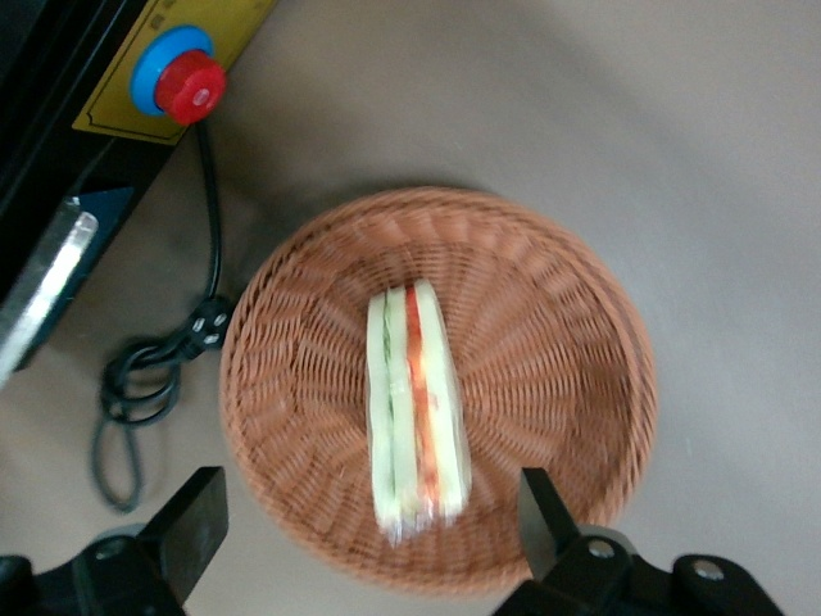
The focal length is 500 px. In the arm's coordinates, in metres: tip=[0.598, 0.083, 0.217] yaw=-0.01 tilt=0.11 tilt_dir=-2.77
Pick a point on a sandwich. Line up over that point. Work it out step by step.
Sandwich: at (414, 404)
Spot straight below the gripper: (418, 347)
Gap right in the image: about -0.001 m
Gap up in the image: about -0.029 m
Image right, in the arm's axes = (cos(yaw), sin(yaw)) = (cos(-0.01), sin(-0.01)) = (1.000, -0.010)
Image up, in the arm's axes = (-sin(yaw), cos(yaw)) = (0.010, 1.000)
Move = gap right * image right + gap up * image up = -0.001 * (1.000, -0.010) + (-0.029) * (0.010, 1.000) = (-0.001, -0.029) m
Goal = tip + move = (0.598, 0.083) + (-0.001, -0.029) = (0.597, 0.054) m
Distance to move = sqrt((-0.001)^2 + (-0.029)^2) = 0.029 m
Lined up to begin with (within 0.02 m)? 0.029 >= 0.02, so no
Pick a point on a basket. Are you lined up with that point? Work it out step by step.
Basket: at (553, 348)
Spot straight below the gripper: (418, 347)
Gap right in the image: about 0.093 m
Gap up in the image: about -0.015 m
Image right, in the arm's axes = (cos(yaw), sin(yaw)) = (cos(-0.01), sin(-0.01)) = (1.000, -0.010)
Image up, in the arm's axes = (-sin(yaw), cos(yaw)) = (0.010, 1.000)
Move = gap right * image right + gap up * image up = 0.093 * (1.000, -0.010) + (-0.015) * (0.010, 1.000) = (0.093, -0.016) m
Goal = tip + move = (0.598, 0.083) + (0.093, -0.016) = (0.691, 0.067) m
Distance to move = sqrt(0.093^2 + (-0.016)^2) = 0.094 m
Lined up (within 0.02 m)? 0.094 >= 0.02, so no
